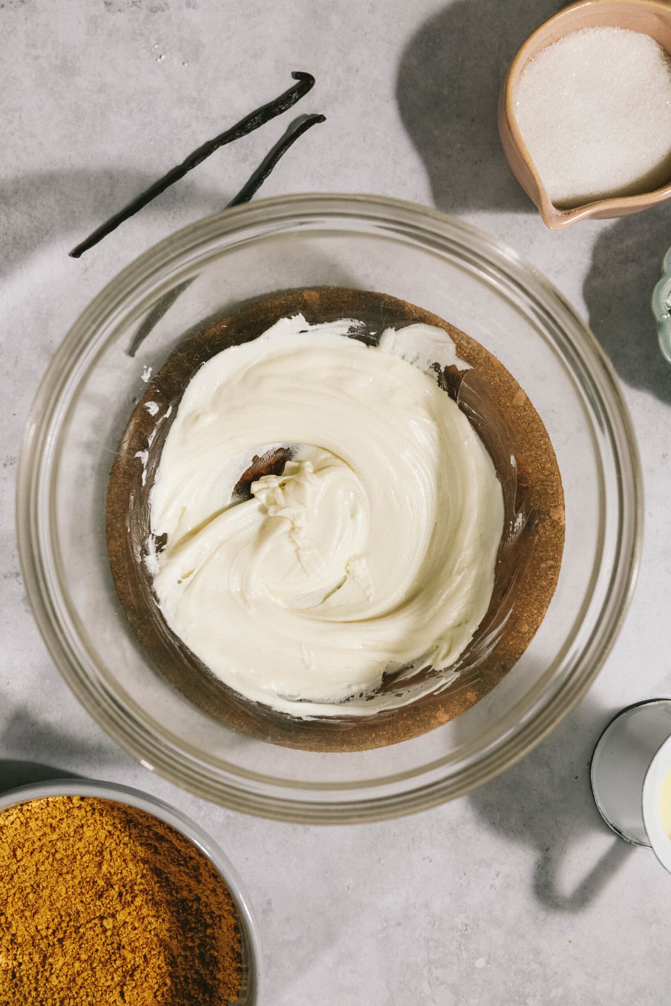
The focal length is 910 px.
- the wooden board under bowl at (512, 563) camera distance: 387 millimeters
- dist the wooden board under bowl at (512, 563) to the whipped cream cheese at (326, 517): 82 millimeters
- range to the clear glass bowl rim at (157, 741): 363 millimeters
